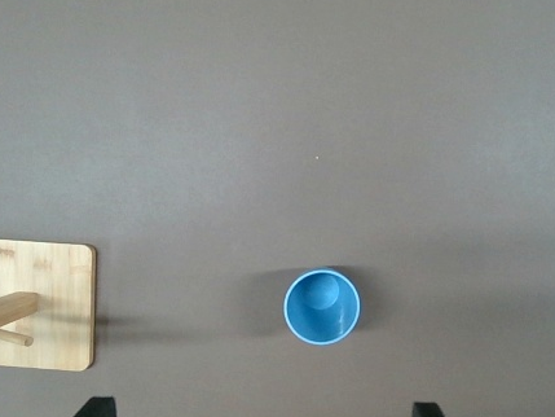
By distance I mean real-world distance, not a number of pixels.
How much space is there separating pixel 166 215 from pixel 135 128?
0.11 metres

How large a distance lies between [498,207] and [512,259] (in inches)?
2.64

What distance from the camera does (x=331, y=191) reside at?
619mm

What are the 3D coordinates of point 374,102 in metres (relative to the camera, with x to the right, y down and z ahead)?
(0.118, -0.128, 0.615)

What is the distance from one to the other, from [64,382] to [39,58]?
16.04 inches

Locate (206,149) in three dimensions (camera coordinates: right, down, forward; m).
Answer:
(-0.087, -0.072, 0.627)

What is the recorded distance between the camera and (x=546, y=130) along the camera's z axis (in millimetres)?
604

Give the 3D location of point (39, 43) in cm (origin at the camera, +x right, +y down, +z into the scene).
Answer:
(-29.2, -20.2, 63.7)

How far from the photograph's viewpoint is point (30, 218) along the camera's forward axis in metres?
0.64

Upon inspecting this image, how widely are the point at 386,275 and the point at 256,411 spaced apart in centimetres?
23.9

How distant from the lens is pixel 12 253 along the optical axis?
634 millimetres

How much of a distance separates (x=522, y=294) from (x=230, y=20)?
1.616 feet

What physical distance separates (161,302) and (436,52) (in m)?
0.46

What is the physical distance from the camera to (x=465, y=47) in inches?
23.97

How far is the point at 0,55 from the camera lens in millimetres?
639

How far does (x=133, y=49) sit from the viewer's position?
0.63 meters

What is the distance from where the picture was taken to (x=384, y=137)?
24.21 inches

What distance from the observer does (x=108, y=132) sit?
63.3 centimetres
